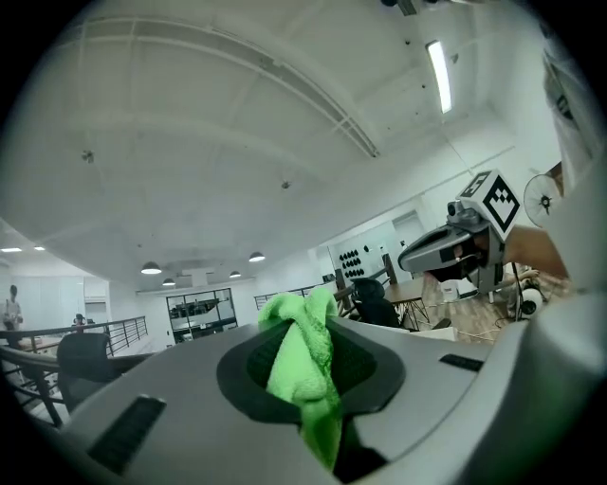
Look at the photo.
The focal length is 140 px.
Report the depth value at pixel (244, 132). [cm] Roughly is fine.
~197 centimeters
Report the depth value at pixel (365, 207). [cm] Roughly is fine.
~322 centimeters
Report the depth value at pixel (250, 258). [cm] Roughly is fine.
~459 centimeters
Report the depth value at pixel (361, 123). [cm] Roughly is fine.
~204 centimeters
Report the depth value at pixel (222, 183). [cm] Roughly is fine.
~286 centimeters
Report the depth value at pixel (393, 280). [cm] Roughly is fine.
~288 centimeters
